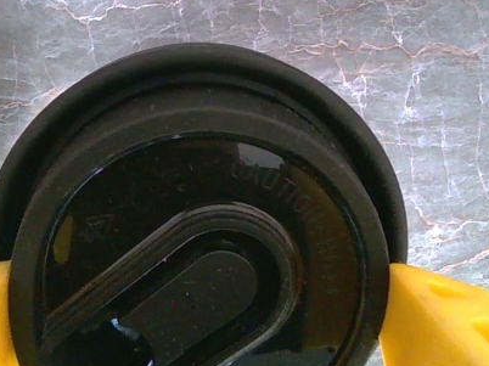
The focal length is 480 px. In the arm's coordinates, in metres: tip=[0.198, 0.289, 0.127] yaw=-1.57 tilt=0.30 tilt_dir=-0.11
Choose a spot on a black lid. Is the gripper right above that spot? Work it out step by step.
Black lid: pixel (196, 219)
Spot straight below the gripper: (207, 291)
Offset right in the image ≈ -0.003 m
Offset up in the image ≈ 0.019 m
Image right, in the arm's axes = (cos(yaw), sin(yaw)) = (cos(-1.57), sin(-1.57)) = (0.001, -1.000)
Image up, in the arm's axes = (-sin(yaw), cos(yaw)) = (1.000, 0.001)
Move = offset right × image right + offset up × image up = -0.003 × (0.001, -1.000) + 0.019 × (1.000, 0.001) = (0.019, 0.003) m
New position = tip + move = (0.198, 0.289) + (0.019, 0.003) = (0.217, 0.292) m
Distance to move = √(0.019² + 0.003²) = 0.019 m
Lined up (within 0.02 m)? 0.019 < 0.02, so yes
